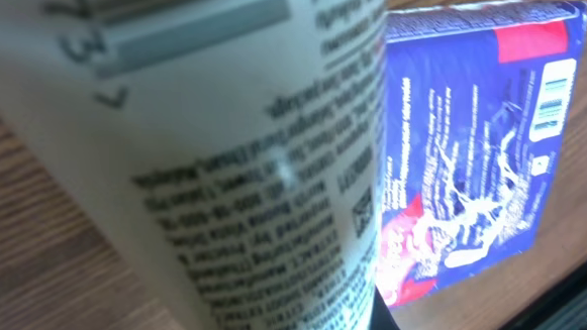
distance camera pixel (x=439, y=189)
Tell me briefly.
It's about 125 millimeters away.

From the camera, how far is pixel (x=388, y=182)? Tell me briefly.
The depth is 116 millimeters.

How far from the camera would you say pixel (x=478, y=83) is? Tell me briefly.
It's roughly 114 millimeters from the lens.

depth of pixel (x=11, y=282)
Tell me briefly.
It's 138 millimeters away.

